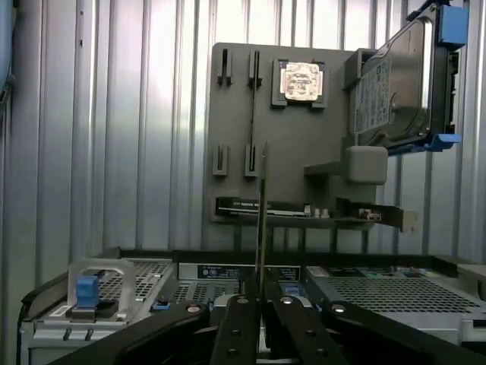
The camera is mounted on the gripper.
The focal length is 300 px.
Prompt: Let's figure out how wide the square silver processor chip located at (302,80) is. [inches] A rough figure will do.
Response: Around 2 inches across.

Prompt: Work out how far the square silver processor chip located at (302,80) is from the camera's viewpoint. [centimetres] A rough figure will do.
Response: About 35 centimetres.

